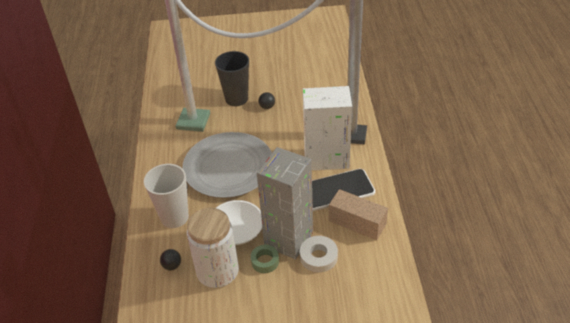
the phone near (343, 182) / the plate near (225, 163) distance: 0.26m
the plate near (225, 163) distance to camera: 1.40m
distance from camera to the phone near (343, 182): 1.34m
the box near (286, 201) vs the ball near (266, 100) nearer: the box
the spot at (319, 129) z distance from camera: 1.29m
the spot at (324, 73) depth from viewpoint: 1.61m
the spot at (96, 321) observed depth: 2.01m
